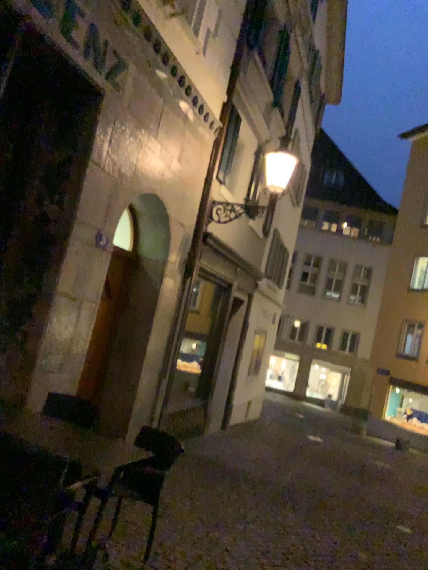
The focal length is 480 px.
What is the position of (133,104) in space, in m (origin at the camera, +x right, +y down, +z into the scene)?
(-0.80, -1.76, 4.82)

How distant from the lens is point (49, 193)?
4285 millimetres

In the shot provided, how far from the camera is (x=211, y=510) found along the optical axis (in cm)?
449

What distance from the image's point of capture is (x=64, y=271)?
4.24 metres

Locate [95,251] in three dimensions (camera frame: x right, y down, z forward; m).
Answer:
(-1.14, -0.27, 4.65)

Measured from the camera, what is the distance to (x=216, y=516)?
14.1 feet

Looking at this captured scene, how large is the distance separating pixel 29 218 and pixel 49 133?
0.81m

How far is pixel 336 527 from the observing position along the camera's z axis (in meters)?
4.48

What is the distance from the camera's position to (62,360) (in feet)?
14.6

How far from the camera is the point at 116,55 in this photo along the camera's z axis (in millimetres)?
4422

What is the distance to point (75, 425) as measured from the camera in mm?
3684

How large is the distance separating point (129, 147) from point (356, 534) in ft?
14.2

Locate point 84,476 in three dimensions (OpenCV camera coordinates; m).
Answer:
(-0.76, 1.18, 2.83)

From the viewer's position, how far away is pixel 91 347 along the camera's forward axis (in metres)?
4.85
